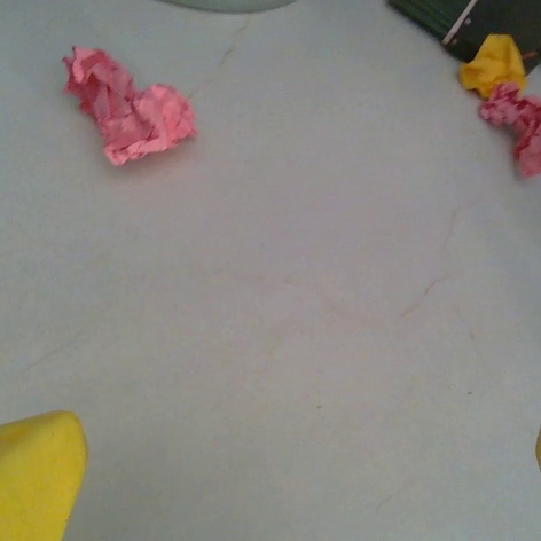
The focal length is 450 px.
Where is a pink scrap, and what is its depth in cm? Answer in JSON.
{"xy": [140, 123], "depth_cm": 19.9}
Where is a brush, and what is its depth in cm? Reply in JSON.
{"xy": [459, 18], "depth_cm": 33.3}
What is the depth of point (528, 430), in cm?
23.4
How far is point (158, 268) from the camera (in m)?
0.20
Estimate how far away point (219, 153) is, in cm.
23.4
